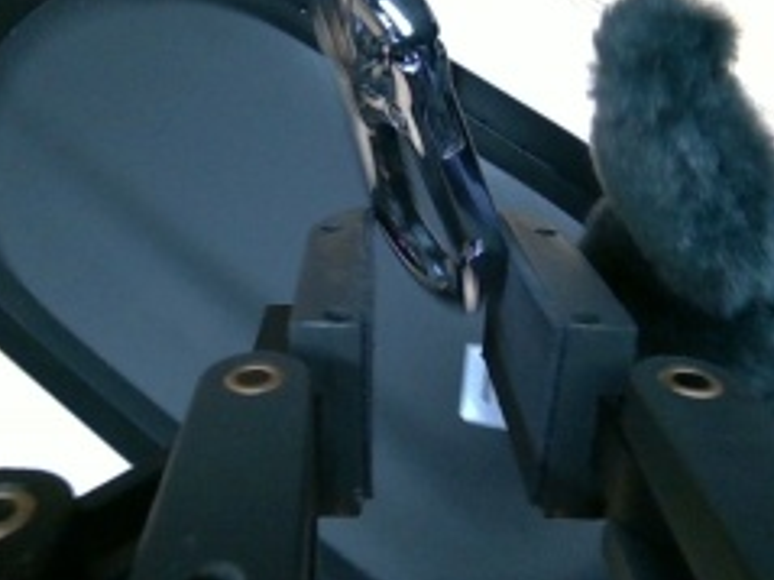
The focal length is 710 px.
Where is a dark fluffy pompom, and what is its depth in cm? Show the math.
Pixel: (688, 160)
Edge pixels: (602, 177), (761, 123)
Size in the image = √((761 − 602)² + (177 − 123)²) = 168 px
Actual size ≈ 1.9 cm
Distance from the camera = focal length × actual size / size in the image = 710 × 1.9 / 168 = 8.0 cm
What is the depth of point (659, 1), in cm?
7.8
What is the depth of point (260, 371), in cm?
7.4
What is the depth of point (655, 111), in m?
0.080
